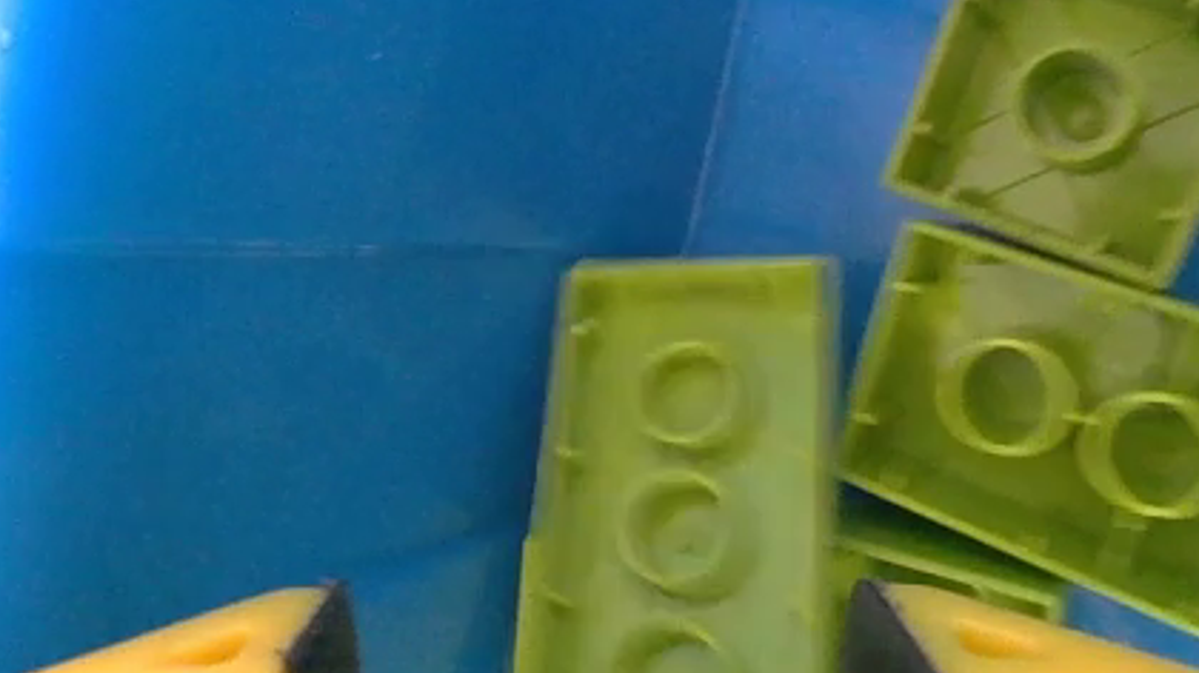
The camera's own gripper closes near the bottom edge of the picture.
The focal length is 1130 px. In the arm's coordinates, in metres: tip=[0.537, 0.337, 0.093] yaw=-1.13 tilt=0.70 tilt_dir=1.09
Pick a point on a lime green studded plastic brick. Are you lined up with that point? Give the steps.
Lime green studded plastic brick: pixel (678, 577)
Spot straight below the gripper: (737, 564)
Offset right in the picture ≈ -0.006 m
Offset up in the picture ≈ -0.001 m
Picture right, in the arm's axes = (cos(yaw), sin(yaw)) = (cos(-1.13), sin(-1.13)) = (0.427, -0.904)
Picture up, in the arm's axes = (-sin(yaw), cos(yaw)) = (0.904, 0.427)
Move = offset right × picture right + offset up × picture up = -0.006 × (0.427, -0.904) + (-0.001) × (0.904, 0.427) = (-0.003, 0.005) m
Goal = tip + move = (0.537, 0.337) + (-0.003, 0.005) = (0.534, 0.342) m
Length of the move = √((-0.003)² + 0.005²) = 0.006 m
Lined up (within 0.02 m)? 0.006 < 0.02, so yes
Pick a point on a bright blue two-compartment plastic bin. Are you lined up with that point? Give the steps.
Bright blue two-compartment plastic bin: pixel (281, 78)
Spot straight below the gripper: (737, 564)
Offset right in the picture ≈ -0.023 m
Offset up in the picture ≈ 0.047 m
Picture right, in the arm's axes = (cos(yaw), sin(yaw)) = (cos(-1.13), sin(-1.13)) = (0.427, -0.904)
Picture up, in the arm's axes = (-sin(yaw), cos(yaw)) = (0.904, 0.427)
Move = offset right × picture right + offset up × picture up = -0.023 × (0.427, -0.904) + 0.047 × (0.904, 0.427) = (0.033, 0.041) m
Goal = tip + move = (0.537, 0.337) + (0.033, 0.041) = (0.570, 0.378) m
Length of the move = √(0.033² + 0.041²) = 0.053 m
Lined up (within 0.02 m)? 0.053 ≥ 0.02, so no
